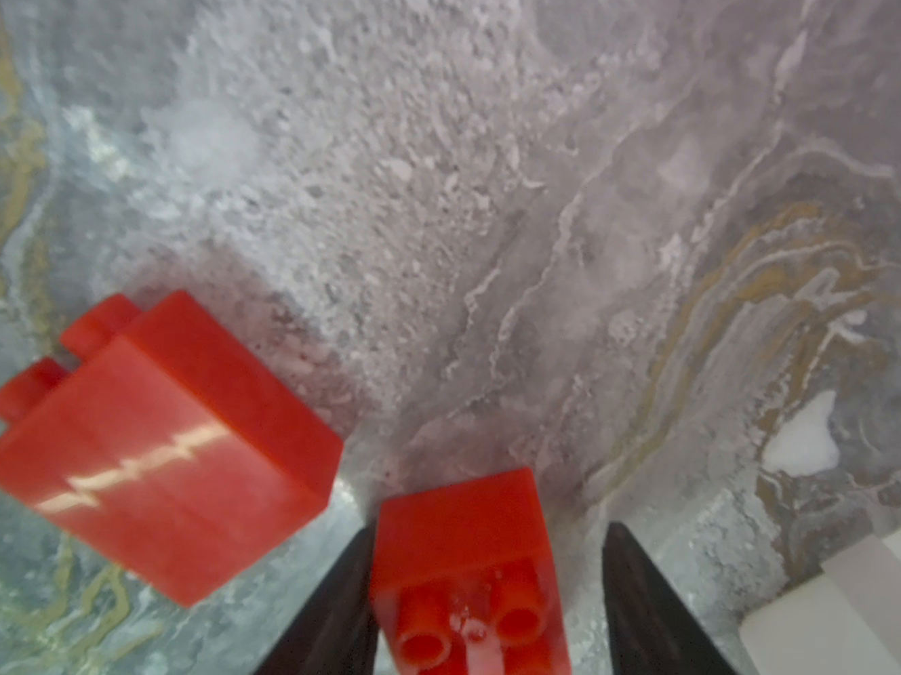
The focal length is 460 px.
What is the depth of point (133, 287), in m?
0.07
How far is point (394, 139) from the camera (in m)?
0.07
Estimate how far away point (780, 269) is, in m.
0.09
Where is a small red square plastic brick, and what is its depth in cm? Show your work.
Position in the image: (158, 449)
Endpoints: (71, 372), (262, 555)
Size in pixels = √((262 - 71)² + (555 - 372)²) = 265 px
Actual size ≈ 3.9 cm
Depth = focal length · actual size / size in pixels = 460 · 3.9 / 265 = 6.8 cm
